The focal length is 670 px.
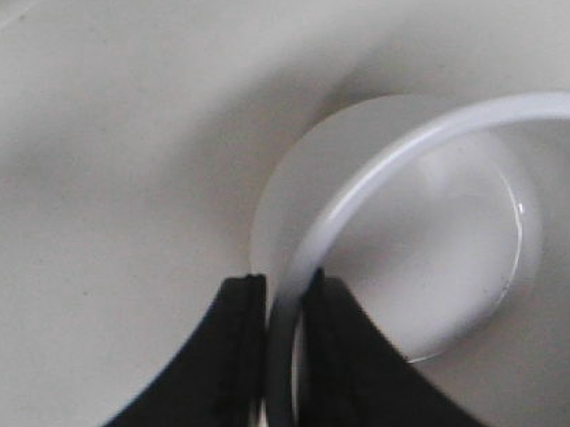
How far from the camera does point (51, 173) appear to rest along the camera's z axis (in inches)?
7.78

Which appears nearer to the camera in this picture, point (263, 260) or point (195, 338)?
point (195, 338)

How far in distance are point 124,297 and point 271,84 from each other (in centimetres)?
7.8

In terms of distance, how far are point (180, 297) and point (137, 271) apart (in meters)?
0.015

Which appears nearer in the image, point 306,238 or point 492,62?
point 306,238

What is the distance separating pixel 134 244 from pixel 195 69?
56mm

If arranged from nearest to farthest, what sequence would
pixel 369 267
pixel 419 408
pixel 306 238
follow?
pixel 419 408
pixel 306 238
pixel 369 267

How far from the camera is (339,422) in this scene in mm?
83

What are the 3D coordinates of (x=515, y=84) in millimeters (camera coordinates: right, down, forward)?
(73, -41, 212)

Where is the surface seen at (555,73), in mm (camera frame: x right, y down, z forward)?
(86, -45, 213)

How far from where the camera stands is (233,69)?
0.664 ft

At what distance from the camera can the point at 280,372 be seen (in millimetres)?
113

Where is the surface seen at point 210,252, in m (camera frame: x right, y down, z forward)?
(-0.022, 0.012, 0.203)

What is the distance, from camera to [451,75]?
209 millimetres

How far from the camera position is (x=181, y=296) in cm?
20.3

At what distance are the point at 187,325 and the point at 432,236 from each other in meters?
0.077

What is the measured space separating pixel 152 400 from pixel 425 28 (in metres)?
0.162

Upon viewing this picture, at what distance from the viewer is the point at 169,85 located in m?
0.200

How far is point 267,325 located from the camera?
112 mm

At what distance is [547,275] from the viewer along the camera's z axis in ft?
0.608

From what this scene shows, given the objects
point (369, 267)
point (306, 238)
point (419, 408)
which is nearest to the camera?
point (419, 408)

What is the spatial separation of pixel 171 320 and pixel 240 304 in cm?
9.8

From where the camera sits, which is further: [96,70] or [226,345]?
[96,70]
